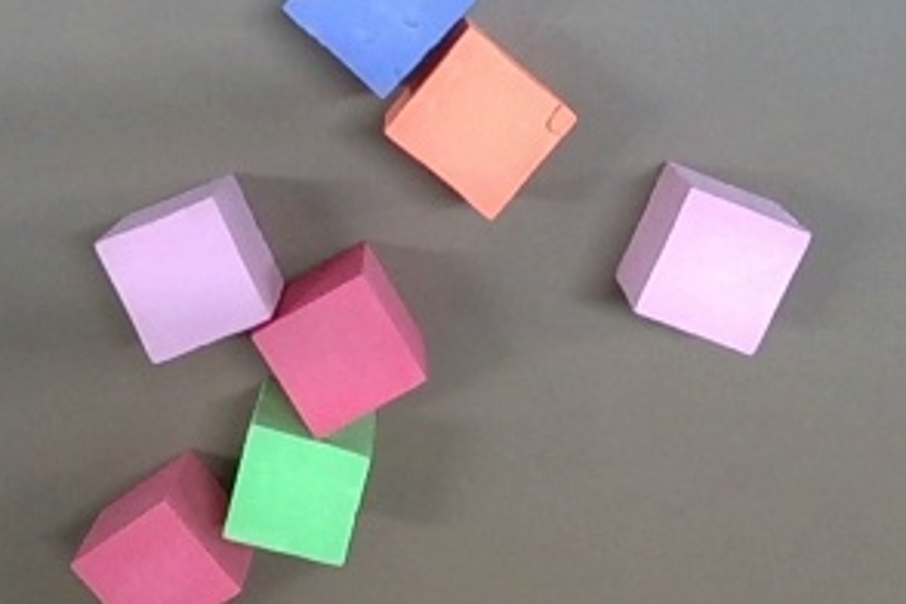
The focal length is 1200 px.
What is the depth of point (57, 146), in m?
0.582
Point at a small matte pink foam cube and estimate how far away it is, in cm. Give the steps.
Position in the image: (716, 251)
Edge pixels: (682, 327), (742, 191)
Size in pixels = sqrt((742 - 682)^2 + (327 - 191)^2) = 149 px
Real size: about 6.7 cm
Distance from the camera = focal length * real size / size in pixels = 1200 * 6.7 / 149 = 54.0 cm
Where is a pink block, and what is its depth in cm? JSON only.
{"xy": [337, 343], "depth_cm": 54.3}
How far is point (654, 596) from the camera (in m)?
0.634
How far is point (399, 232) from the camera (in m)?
0.591
